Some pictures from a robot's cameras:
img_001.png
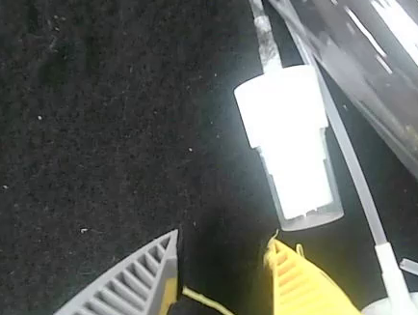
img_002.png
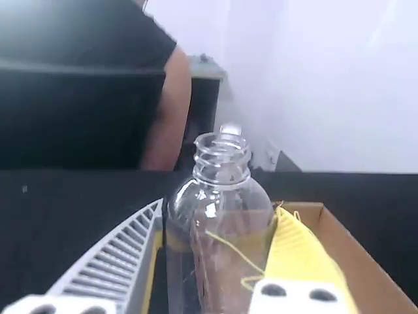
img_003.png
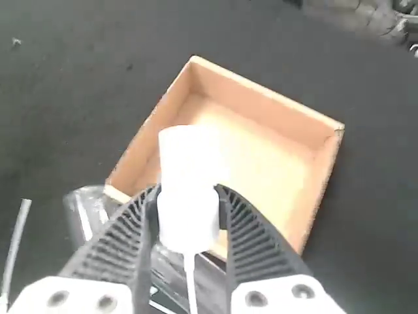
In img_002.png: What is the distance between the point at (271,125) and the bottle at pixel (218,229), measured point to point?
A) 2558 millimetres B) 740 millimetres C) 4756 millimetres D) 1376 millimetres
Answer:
D) 1376 millimetres
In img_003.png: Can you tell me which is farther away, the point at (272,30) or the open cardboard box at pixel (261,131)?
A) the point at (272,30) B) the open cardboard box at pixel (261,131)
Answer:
A) the point at (272,30)
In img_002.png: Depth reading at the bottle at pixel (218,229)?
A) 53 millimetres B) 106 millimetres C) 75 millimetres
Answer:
B) 106 millimetres
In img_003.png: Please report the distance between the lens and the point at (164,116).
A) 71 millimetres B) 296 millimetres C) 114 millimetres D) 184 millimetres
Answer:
B) 296 millimetres
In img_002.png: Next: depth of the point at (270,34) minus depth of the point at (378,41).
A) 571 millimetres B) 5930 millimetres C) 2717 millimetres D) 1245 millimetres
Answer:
A) 571 millimetres
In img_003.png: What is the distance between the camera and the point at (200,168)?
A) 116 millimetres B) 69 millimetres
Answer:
A) 116 millimetres
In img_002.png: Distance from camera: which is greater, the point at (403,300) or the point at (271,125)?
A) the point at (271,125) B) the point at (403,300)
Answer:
A) the point at (271,125)
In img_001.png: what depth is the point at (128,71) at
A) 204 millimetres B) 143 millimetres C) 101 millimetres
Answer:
B) 143 millimetres
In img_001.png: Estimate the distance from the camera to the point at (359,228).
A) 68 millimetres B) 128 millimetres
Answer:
B) 128 millimetres
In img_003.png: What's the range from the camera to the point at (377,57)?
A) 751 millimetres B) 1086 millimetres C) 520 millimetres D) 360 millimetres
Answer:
D) 360 millimetres
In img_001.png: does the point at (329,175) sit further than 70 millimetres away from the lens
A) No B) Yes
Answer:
B) Yes
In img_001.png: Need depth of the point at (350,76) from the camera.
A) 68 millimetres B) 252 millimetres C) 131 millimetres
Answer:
C) 131 millimetres
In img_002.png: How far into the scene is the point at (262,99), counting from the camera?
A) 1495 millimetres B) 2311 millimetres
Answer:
A) 1495 millimetres
